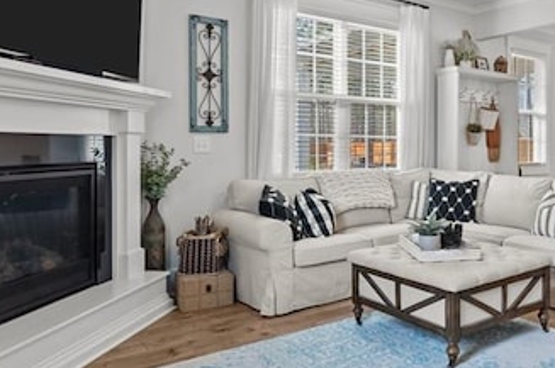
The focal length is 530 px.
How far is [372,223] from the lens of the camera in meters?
4.40

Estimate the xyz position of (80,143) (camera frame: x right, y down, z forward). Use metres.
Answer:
(-1.15, -0.26, 3.45)

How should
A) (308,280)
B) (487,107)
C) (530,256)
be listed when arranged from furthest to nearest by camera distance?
1. (487,107)
2. (308,280)
3. (530,256)

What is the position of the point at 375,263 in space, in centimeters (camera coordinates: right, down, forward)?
(57, 45, 295)

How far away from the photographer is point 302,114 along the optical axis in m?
4.66

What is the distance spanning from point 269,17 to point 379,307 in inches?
99.6

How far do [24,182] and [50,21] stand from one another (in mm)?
854

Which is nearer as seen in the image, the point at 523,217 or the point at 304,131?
the point at 523,217

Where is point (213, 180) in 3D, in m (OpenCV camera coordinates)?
(-0.47, -0.03, 4.26)

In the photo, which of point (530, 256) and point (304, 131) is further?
point (304, 131)

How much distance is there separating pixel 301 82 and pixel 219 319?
2.16 m

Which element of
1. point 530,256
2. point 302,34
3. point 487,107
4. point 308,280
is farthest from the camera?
point 487,107

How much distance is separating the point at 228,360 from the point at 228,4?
8.93ft

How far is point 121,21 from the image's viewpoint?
350cm

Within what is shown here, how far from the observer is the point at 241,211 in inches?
161

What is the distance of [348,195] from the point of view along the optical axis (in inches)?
170

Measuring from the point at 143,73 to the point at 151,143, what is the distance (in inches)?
19.5

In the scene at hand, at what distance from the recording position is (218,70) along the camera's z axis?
4.22 meters

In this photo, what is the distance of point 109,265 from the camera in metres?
3.65

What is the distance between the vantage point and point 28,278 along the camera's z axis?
312 cm

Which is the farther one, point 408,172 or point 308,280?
point 408,172

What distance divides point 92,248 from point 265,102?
1.65m

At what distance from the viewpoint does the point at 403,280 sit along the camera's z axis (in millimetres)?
2743
